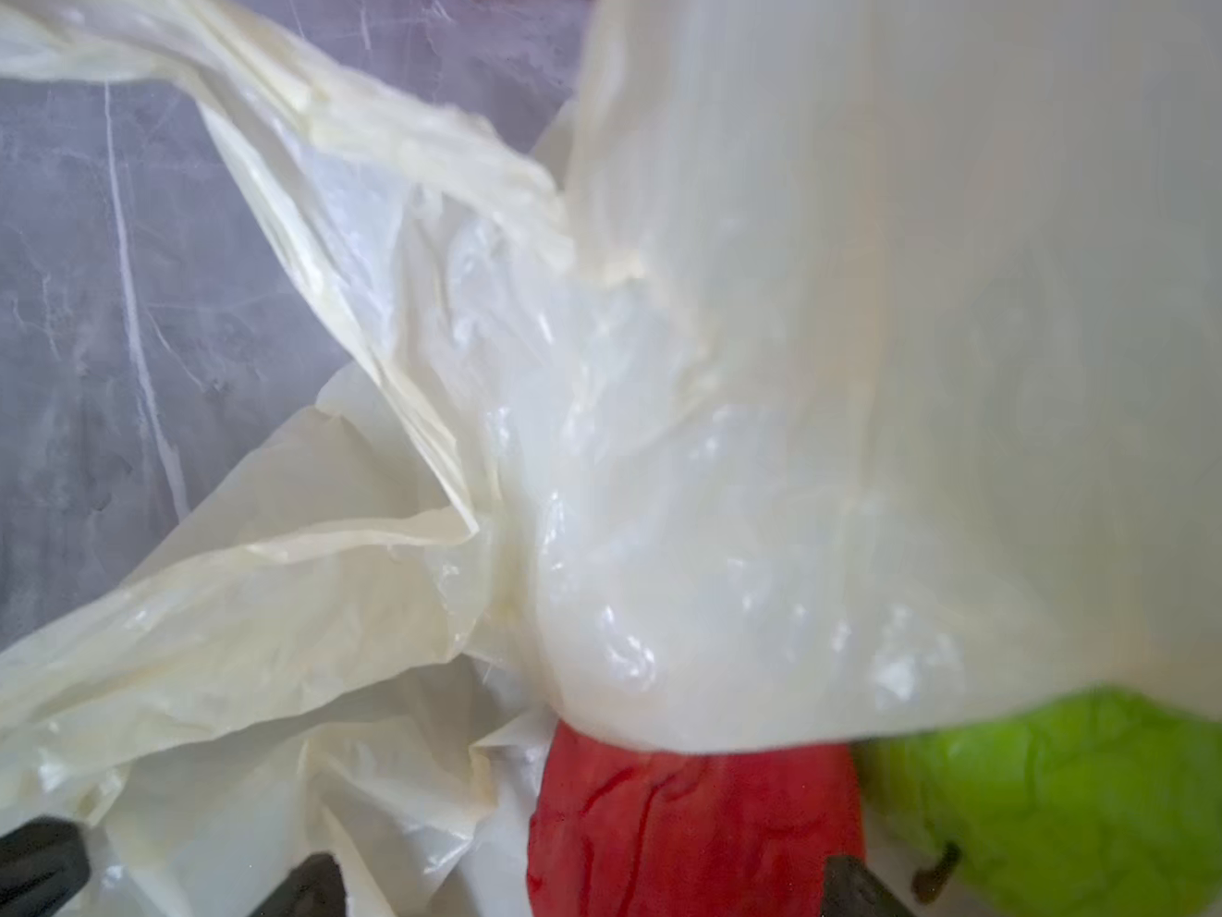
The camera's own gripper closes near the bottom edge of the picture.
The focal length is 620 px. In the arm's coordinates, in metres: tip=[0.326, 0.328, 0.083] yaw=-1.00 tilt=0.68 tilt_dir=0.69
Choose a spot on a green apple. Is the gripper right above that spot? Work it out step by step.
Green apple: pixel (1081, 804)
Where the gripper would land: (586, 865)
Error right in the picture ≈ 0.087 m
Error up in the picture ≈ 0.010 m
Picture right, in the arm's axes = (cos(yaw), sin(yaw)) = (cos(-1.00), sin(-1.00)) = (0.540, -0.841)
Picture up, in the arm's axes = (-sin(yaw), cos(yaw)) = (0.841, 0.540)
Move = error right · picture right + error up · picture up = 0.087 · (0.540, -0.841) + 0.010 · (0.841, 0.540) = (0.055, -0.068) m
Goal = tip + move = (0.326, 0.328) + (0.055, -0.068) = (0.381, 0.260) m
Distance to move = √(0.055² + (-0.068)²) = 0.087 m
Lined up (within 0.02 m)? 0.087 ≥ 0.02, so no
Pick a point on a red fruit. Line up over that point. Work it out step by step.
Red fruit: pixel (681, 850)
Where the gripper would land: (586, 865)
Error right in the picture ≈ 0.016 m
Error up in the picture ≈ 0.003 m
Picture right, in the arm's axes = (cos(yaw), sin(yaw)) = (cos(-1.00), sin(-1.00)) = (0.540, -0.841)
Picture up, in the arm's axes = (-sin(yaw), cos(yaw)) = (0.841, 0.540)
Move = error right · picture right + error up · picture up = 0.016 · (0.540, -0.841) + 0.003 · (0.841, 0.540) = (0.011, -0.012) m
Goal = tip + move = (0.326, 0.328) + (0.011, -0.012) = (0.337, 0.316) m
Distance to move = √(0.011² + (-0.012)²) = 0.016 m
Lined up before moving (within 0.02 m)? 0.016 < 0.02, so yes
